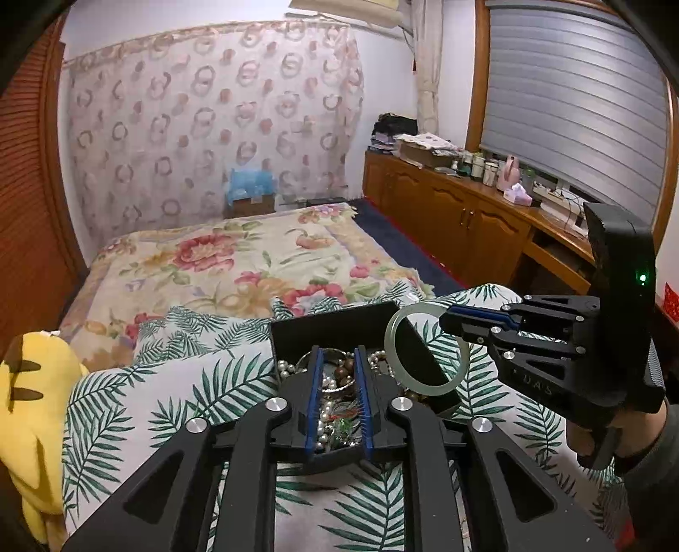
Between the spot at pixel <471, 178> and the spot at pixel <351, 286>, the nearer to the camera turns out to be the spot at pixel <351, 286>.
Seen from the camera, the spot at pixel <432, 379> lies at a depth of 20.8cm.
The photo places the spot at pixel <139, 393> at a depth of 19.8cm.
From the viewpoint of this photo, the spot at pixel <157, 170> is 136.5cm away.
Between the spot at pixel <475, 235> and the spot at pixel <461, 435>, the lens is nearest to the spot at pixel <461, 435>.
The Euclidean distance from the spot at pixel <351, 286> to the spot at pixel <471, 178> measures 132.2cm.
